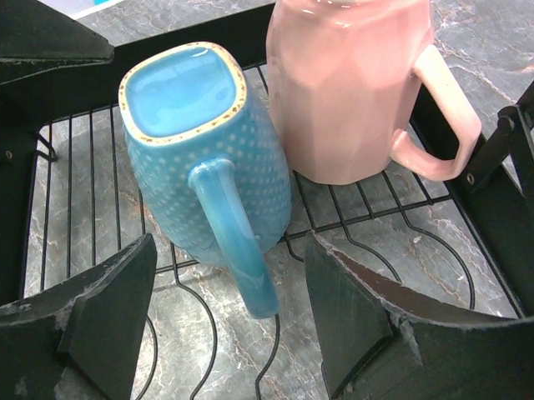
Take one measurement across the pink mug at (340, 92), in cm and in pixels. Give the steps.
Actual size ≈ 9.0 cm
Edge pixels: (269, 92), (462, 92)
Size in pixels = 462 − 269 = 193 px
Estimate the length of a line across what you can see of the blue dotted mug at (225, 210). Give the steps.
Actual size ≈ 10.4 cm
Edge pixels: (170, 49), (262, 317)
Size in pixels = √((262 − 170)² + (317 − 49)²) = 283 px
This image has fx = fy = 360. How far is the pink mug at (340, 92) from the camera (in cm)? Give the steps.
Distance = focal length × actual size / size in pixels = 360 × 9.0 / 193 = 16.8 cm
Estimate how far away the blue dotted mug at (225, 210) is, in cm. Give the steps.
Distance = focal length × actual size / size in pixels = 360 × 10.4 / 283 = 13.2 cm
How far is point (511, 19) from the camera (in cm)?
29.8
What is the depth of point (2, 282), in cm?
21.4
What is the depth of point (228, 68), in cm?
12.2
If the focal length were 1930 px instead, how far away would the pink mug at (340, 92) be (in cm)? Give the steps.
Distance = focal length × actual size / size in pixels = 1930 × 9.0 / 193 = 90.0 cm
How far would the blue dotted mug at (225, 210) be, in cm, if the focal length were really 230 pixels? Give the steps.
Distance = focal length × actual size / size in pixels = 230 × 10.4 / 283 = 8.5 cm
